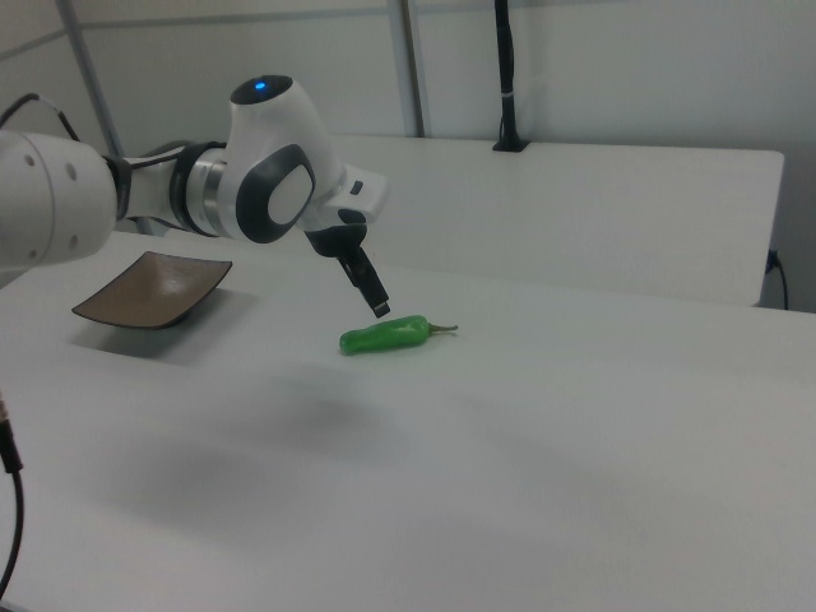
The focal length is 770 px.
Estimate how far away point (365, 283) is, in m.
0.968
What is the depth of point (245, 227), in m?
0.800
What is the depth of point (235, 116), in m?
0.810
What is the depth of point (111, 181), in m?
0.647
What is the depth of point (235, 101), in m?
0.813
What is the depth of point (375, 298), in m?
0.985
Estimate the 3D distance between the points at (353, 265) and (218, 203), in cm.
22.9
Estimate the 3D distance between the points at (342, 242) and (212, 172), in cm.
20.1
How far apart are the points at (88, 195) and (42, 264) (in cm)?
6.7
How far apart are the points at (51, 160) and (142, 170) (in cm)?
21.2
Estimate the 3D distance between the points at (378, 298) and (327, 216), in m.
0.139
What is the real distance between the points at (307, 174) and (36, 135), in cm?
28.9
